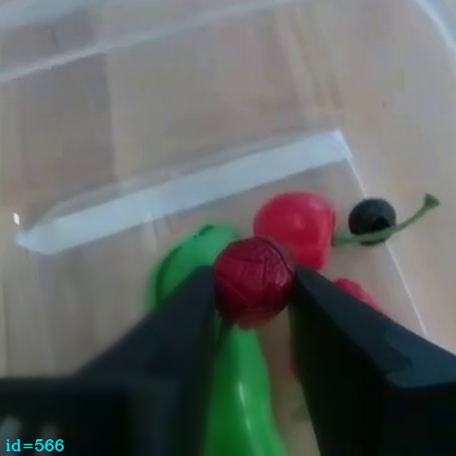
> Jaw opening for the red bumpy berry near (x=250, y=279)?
1.7 cm.
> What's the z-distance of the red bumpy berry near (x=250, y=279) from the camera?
9.4 cm.
